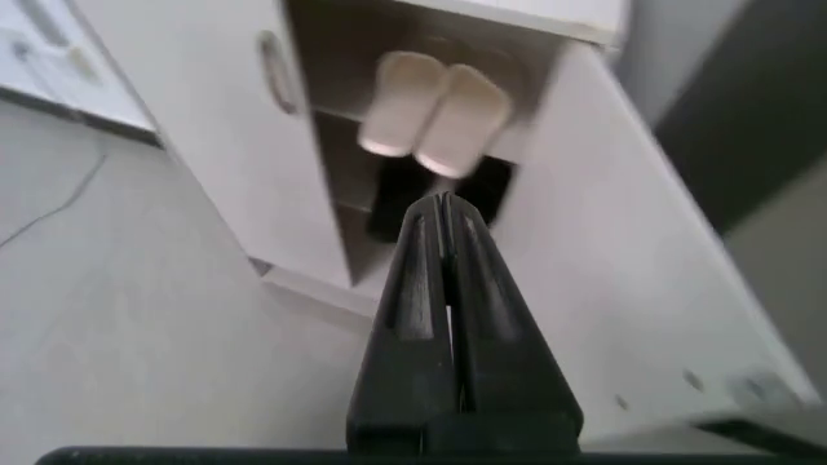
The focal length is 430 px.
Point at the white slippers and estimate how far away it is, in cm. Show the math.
Position in the image: (433, 110)
Edge pixels: (377, 85), (504, 125)
Apparent size = √((504 − 377)² + (125 − 85)²) = 133 px
Physical size ≈ 17.7 cm
Depth = focal length × physical size / apparent size = 430 × 17.7 / 133 = 57.2 cm
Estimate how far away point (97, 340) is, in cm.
106.3
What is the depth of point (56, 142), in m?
1.338
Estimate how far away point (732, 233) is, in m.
0.477
